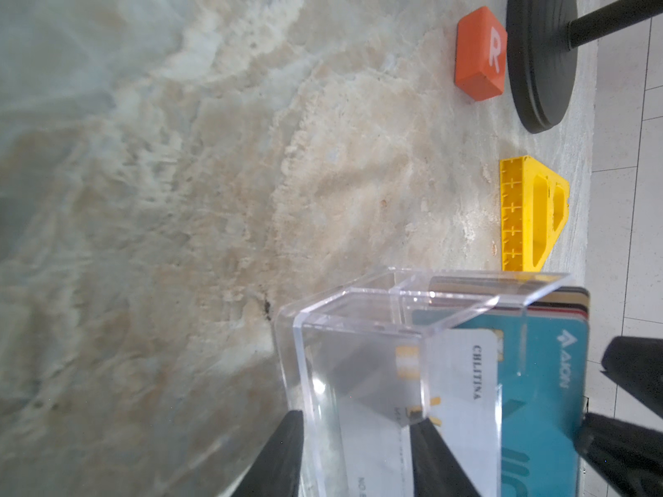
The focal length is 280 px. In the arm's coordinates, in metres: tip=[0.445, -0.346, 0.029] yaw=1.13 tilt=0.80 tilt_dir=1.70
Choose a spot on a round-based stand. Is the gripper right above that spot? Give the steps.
Round-based stand: at (542, 57)
Where the gripper would land: (348, 420)
Error right in the image ~ 0.209 m
Error up in the image ~ 0.196 m
Image right, in the arm's axes = (cos(yaw), sin(yaw)) = (cos(1.13), sin(1.13)) = (0.427, 0.904)
Image up, in the arm's axes = (-sin(yaw), cos(yaw)) = (-0.904, 0.427)
Move = error right * image right + error up * image up = 0.209 * (0.427, 0.904) + 0.196 * (-0.904, 0.427) = (-0.088, 0.273) m
Target = tip + move = (0.445, -0.346) + (-0.088, 0.273) = (0.357, -0.073) m
Length of the move = sqrt((-0.088)**2 + 0.273**2) = 0.287 m
Lined up (within 0.02 m)? 0.287 >= 0.02, so no
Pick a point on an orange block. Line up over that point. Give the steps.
Orange block: at (481, 52)
Where the gripper would land: (348, 420)
Error right in the image ~ 0.107 m
Error up in the image ~ 0.159 m
Image right, in the arm's axes = (cos(yaw), sin(yaw)) = (cos(1.13), sin(1.13)) = (0.427, 0.904)
Image up, in the arm's axes = (-sin(yaw), cos(yaw)) = (-0.904, 0.427)
Move = error right * image right + error up * image up = 0.107 * (0.427, 0.904) + 0.159 * (-0.904, 0.427) = (-0.098, 0.165) m
Target = tip + move = (0.445, -0.346) + (-0.098, 0.165) = (0.347, -0.181) m
Length of the move = sqrt((-0.098)**2 + 0.165**2) = 0.192 m
Lined up to begin with (within 0.02 m)? 0.192 >= 0.02, so no
